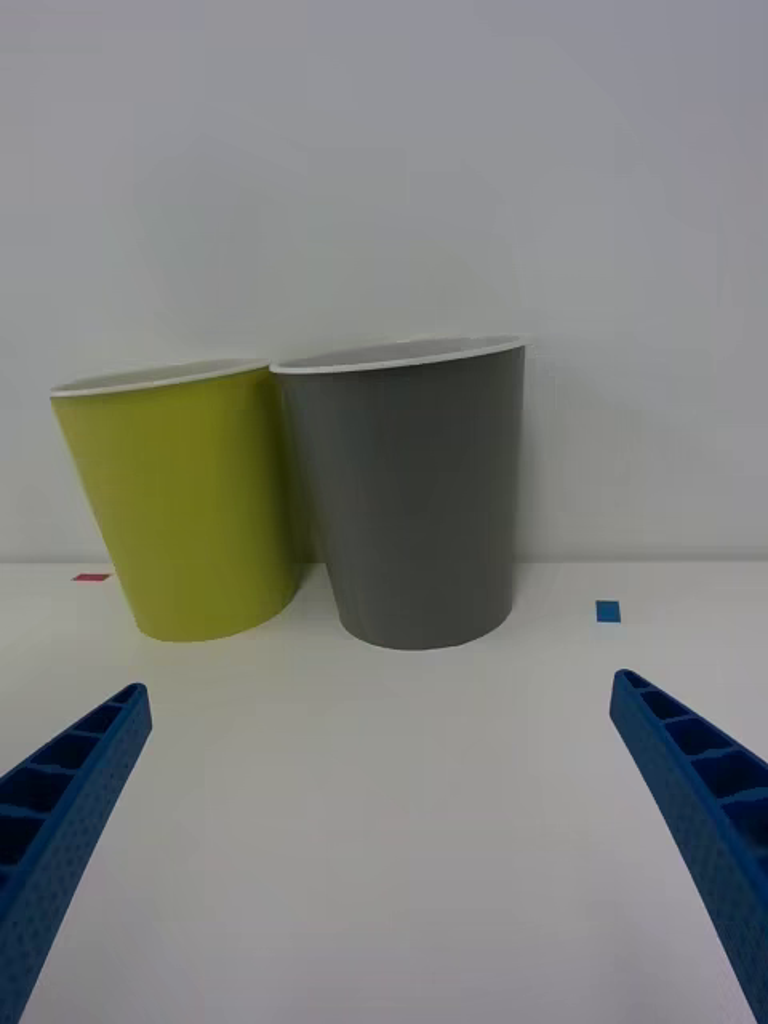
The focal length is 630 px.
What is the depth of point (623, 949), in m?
0.264
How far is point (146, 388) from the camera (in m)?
0.459
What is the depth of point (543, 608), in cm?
54.4
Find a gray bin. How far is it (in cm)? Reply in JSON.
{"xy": [412, 482], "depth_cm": 44.6}
